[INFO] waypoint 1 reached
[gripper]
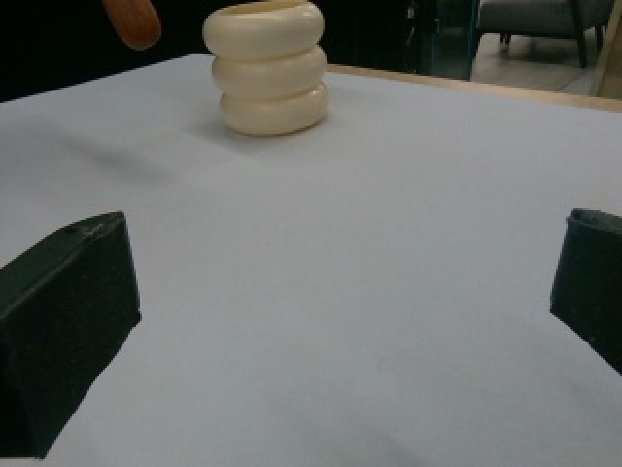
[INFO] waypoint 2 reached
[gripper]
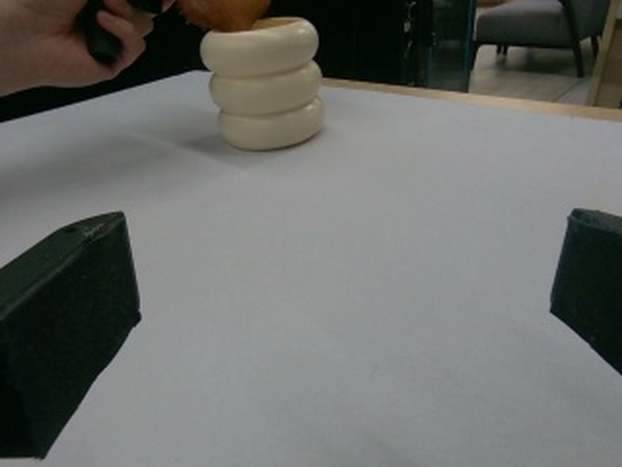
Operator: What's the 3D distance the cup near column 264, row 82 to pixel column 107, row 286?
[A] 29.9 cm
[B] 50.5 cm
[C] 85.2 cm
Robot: [A] 29.9 cm
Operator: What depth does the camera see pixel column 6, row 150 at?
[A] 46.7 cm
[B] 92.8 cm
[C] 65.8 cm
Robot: [A] 46.7 cm
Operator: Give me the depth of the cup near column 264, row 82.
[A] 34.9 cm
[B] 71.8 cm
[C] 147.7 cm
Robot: [A] 34.9 cm
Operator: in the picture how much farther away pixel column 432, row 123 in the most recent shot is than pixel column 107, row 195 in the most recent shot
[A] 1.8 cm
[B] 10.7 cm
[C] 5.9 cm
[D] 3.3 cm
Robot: [C] 5.9 cm
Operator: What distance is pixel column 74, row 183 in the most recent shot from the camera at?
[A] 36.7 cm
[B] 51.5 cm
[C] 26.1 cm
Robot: [A] 36.7 cm
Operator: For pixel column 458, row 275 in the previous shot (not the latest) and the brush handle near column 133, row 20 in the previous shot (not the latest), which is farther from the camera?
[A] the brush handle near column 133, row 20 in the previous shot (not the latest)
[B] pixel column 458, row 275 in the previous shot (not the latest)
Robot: [A] the brush handle near column 133, row 20 in the previous shot (not the latest)
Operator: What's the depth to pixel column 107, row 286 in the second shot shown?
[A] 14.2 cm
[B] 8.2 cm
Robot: [B] 8.2 cm
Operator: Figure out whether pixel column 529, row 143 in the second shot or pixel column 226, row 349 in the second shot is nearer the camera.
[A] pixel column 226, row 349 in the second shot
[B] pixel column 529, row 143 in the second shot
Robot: [A] pixel column 226, row 349 in the second shot
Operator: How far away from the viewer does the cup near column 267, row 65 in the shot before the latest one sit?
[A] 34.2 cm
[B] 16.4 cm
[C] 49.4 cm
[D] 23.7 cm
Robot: [A] 34.2 cm
